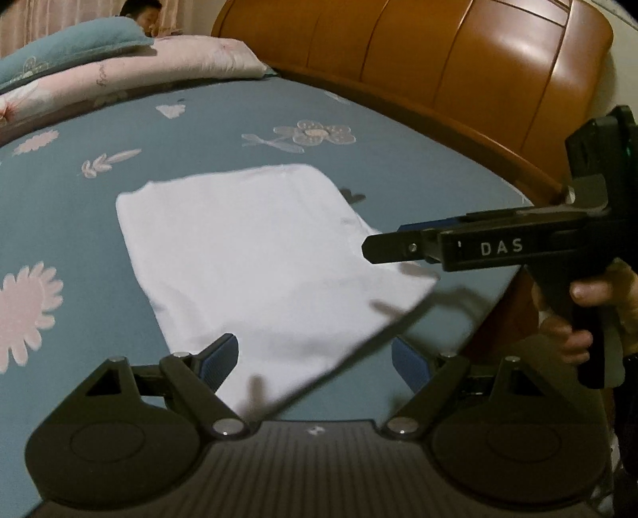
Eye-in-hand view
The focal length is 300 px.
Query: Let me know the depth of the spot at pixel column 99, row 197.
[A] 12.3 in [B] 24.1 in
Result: A
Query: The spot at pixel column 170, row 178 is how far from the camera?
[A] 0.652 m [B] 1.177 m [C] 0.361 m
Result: C
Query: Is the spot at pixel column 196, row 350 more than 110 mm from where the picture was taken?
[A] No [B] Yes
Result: B
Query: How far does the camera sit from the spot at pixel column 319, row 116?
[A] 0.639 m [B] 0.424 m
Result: A
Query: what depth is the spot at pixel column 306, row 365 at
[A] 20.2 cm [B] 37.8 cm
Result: A
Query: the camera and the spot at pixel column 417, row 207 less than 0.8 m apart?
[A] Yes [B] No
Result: A
